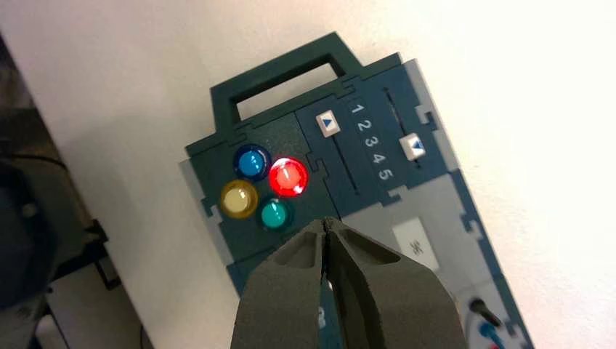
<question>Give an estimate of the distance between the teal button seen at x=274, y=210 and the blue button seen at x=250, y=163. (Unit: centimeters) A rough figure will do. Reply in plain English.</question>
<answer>The real-world distance between the teal button seen at x=274, y=210 and the blue button seen at x=250, y=163 is approximately 4 cm.</answer>
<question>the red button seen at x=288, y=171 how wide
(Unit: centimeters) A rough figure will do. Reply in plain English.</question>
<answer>The real-world width of the red button seen at x=288, y=171 is close to 3 cm.</answer>
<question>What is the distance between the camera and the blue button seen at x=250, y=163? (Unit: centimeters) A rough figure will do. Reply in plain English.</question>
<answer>From the lens, the blue button seen at x=250, y=163 is about 26 cm away.</answer>
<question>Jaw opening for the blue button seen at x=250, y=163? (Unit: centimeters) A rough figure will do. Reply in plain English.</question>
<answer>In reality, the blue button seen at x=250, y=163 is 2 cm wide.</answer>
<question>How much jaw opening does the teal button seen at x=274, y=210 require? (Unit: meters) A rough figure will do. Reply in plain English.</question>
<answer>For the teal button seen at x=274, y=210, the width is 0.02 m.</answer>
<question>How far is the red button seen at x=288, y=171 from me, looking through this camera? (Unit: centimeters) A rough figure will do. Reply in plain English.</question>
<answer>The distance from the camera to the red button seen at x=288, y=171 is 26 cm.</answer>
